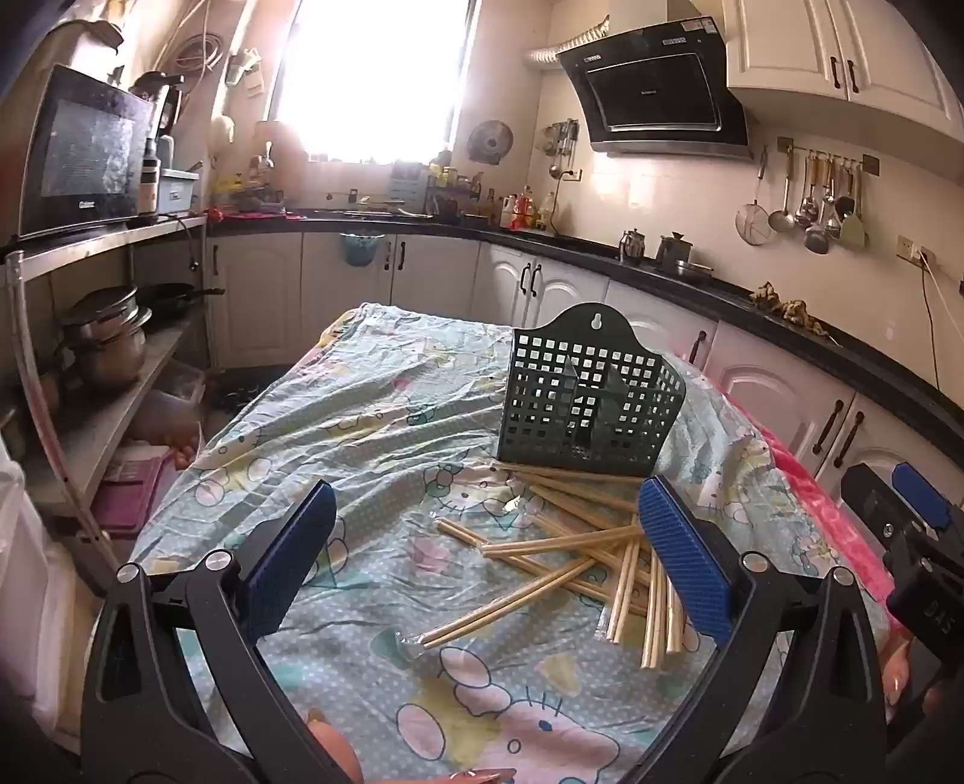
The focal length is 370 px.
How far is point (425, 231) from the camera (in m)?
1.54
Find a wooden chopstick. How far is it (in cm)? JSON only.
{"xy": [540, 586], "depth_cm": 23.1}
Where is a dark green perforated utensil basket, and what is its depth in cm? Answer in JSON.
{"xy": [590, 401], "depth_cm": 34.7}
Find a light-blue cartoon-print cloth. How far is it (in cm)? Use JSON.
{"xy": [393, 415], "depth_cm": 41.6}
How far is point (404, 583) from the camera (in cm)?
22.4
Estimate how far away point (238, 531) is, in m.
0.22
